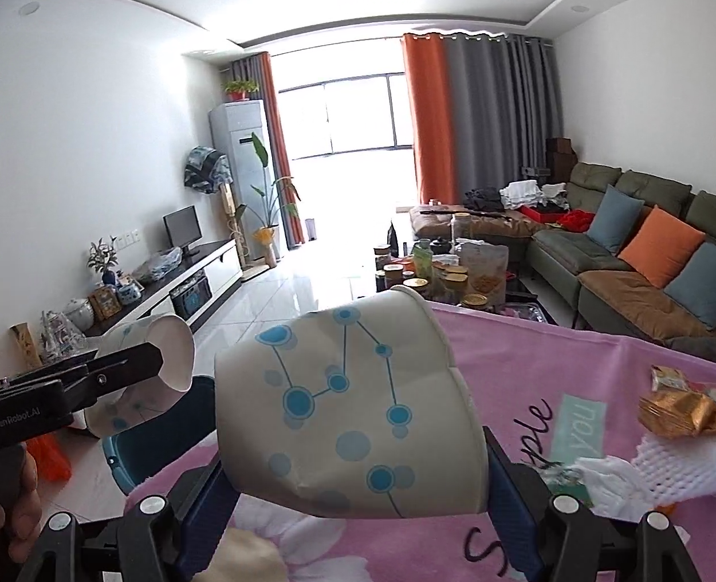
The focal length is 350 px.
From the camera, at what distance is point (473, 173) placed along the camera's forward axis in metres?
3.508

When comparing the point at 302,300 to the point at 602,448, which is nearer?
the point at 602,448

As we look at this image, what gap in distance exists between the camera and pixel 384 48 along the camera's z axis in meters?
3.322

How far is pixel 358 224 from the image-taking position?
452.3 cm

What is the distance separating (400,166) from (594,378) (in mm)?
4340

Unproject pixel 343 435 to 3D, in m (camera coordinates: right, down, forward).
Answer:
(-0.004, 0.041, 0.094)

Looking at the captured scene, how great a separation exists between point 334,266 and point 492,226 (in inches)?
59.45

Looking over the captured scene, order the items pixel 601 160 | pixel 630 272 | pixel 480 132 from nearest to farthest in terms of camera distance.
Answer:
pixel 630 272 < pixel 601 160 < pixel 480 132

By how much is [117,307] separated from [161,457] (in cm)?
163.4

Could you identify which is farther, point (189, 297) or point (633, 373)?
point (189, 297)

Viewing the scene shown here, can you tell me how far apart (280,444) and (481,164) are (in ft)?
12.851

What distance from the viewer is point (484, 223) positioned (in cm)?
229.9

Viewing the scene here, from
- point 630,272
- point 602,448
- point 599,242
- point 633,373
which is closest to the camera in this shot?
point 602,448

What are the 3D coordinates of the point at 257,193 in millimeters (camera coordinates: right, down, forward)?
(-992, -1000, 3344)

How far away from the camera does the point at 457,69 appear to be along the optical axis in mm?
3089

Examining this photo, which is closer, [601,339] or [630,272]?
[601,339]

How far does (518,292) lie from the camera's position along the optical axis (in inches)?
49.45

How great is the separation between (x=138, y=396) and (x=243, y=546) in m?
0.125

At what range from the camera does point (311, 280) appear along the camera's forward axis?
2969 mm

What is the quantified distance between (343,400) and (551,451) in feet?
0.748

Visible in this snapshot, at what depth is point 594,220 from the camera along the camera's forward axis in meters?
1.942

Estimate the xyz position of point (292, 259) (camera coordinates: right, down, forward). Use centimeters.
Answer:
(-67.7, -34.2, 365.4)

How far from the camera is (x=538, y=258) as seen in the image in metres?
2.109
